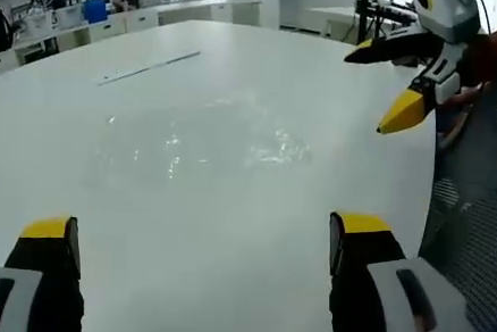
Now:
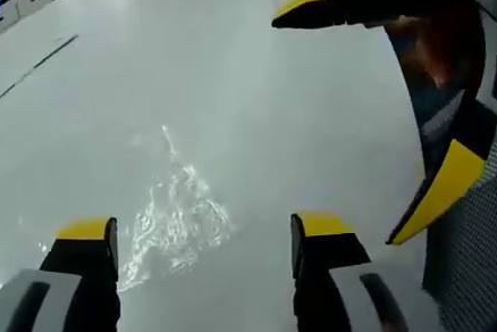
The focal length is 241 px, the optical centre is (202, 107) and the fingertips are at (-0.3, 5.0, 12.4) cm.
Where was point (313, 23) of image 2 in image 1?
[366, 61]
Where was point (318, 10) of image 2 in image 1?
[368, 53]
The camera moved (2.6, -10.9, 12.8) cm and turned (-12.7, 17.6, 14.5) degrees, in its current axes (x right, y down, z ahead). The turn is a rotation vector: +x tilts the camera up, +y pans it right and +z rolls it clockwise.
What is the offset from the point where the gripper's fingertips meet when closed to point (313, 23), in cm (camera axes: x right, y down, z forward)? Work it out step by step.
In image 1: (366, 61)
Lens distortion: too large to triangulate
Estimated depth ~ 15.6 cm
Right of the camera ~ 8.2 cm
Down from the camera ~ -6.2 cm
From the fingertips = (right, down, depth) - fingertips = (8.2, -6.2, 15.6) - (-0.3, 5.0, 12.4) = (8.5, -11.2, 3.2) cm
Between the fingers? no
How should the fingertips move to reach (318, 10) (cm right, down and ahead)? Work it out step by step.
In image 1: (368, 53)
Lens distortion: too large to triangulate
Estimated depth ~ 14.8 cm
Right of the camera ~ 8.3 cm
Down from the camera ~ -6.9 cm
From the fingertips = (right, down, depth) - fingertips = (8.3, -6.9, 14.8) - (-0.3, 5.0, 12.4) = (8.6, -11.9, 2.4) cm
Between the fingers? no
